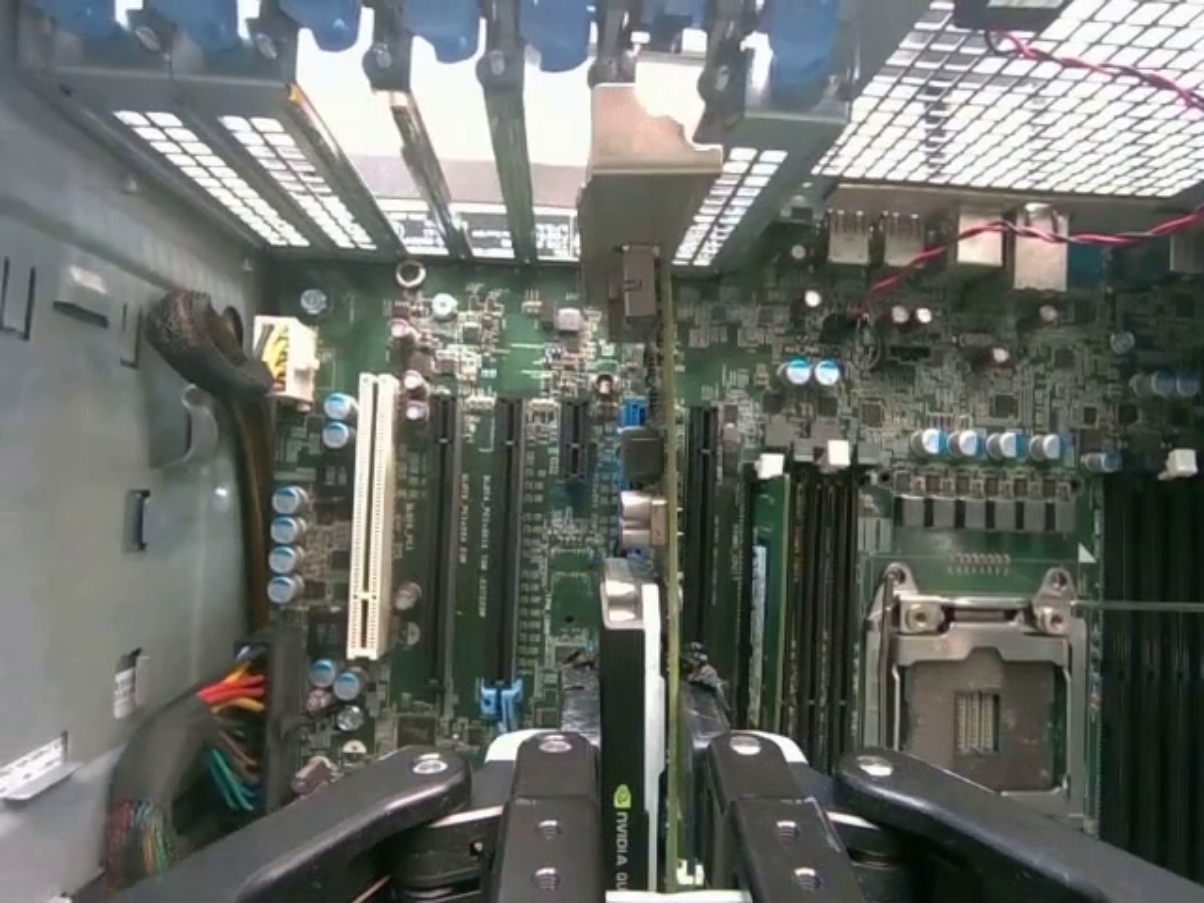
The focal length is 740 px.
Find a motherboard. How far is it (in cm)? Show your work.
Position in the image: (896, 459)
Opposite edges: (275, 479), (1107, 540)
Span in the image = sqrt((1107 - 275)^2 + (540 - 479)^2) = 834 px
Real span ≈ 27.5 cm
Distance = focal length * real span / span in the image = 740 * 27.5 / 834 = 24.4 cm
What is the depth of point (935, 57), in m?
0.150
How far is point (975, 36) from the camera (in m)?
0.142
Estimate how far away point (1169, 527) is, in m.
0.246
